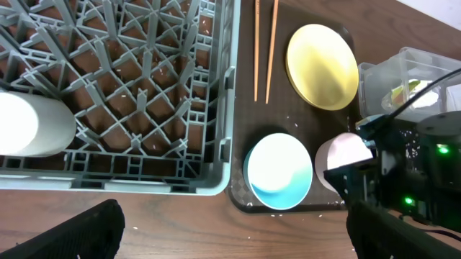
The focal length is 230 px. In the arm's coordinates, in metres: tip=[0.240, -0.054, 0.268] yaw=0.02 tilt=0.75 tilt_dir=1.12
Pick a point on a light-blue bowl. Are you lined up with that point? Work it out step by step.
Light-blue bowl: at (277, 164)
Where the gripper would land if lowered straight down: (168, 188)
Error right in the image ≈ 0.197 m
Error up in the image ≈ 0.034 m
Image right, in the arm's axes = (cos(yaw), sin(yaw)) = (cos(0.02), sin(0.02)) = (1.000, 0.020)
Image up, in the arm's axes = (-sin(yaw), cos(yaw)) = (-0.020, 1.000)
Move = error right · image right + error up · image up = 0.197 · (1.000, 0.020) + 0.034 · (-0.020, 1.000) = (0.196, 0.038) m
Target = tip + move = (0.240, -0.054) + (0.196, 0.038) = (0.436, -0.016) m
Distance to move = √(0.196² + 0.038²) = 0.200 m
Lined up (within 0.02 m)? 0.200 ≥ 0.02, so no
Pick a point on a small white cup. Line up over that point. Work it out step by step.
Small white cup: at (37, 119)
Where the gripper would land if lowered straight down: (168, 188)
Error right in the image ≈ -0.128 m
Error up in the image ≈ 0.066 m
Image right, in the arm's axes = (cos(yaw), sin(yaw)) = (cos(0.02), sin(0.02)) = (1.000, 0.020)
Image up, in the arm's axes = (-sin(yaw), cos(yaw)) = (-0.020, 1.000)
Move = error right · image right + error up · image up = -0.128 · (1.000, 0.020) + 0.066 · (-0.020, 1.000) = (-0.129, 0.063) m
Target = tip + move = (0.240, -0.054) + (-0.129, 0.063) = (0.111, 0.009) m
Distance to move = √((-0.129)² + 0.063²) = 0.144 m
Lined up to begin with (within 0.02 m)? 0.144 ≥ 0.02, so no
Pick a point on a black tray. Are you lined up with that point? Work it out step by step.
Black tray: at (287, 116)
Where the gripper would land if lowered straight down: (168, 188)
Error right in the image ≈ 0.225 m
Error up in the image ≈ 0.127 m
Image right, in the arm's axes = (cos(yaw), sin(yaw)) = (cos(0.02), sin(0.02)) = (1.000, 0.020)
Image up, in the arm's axes = (-sin(yaw), cos(yaw)) = (-0.020, 1.000)
Move = error right · image right + error up · image up = 0.225 · (1.000, 0.020) + 0.127 · (-0.020, 1.000) = (0.222, 0.132) m
Target = tip + move = (0.240, -0.054) + (0.222, 0.132) = (0.462, 0.078) m
Distance to move = √(0.222² + 0.132²) = 0.258 m
Lined up (within 0.02 m)? 0.258 ≥ 0.02, so no
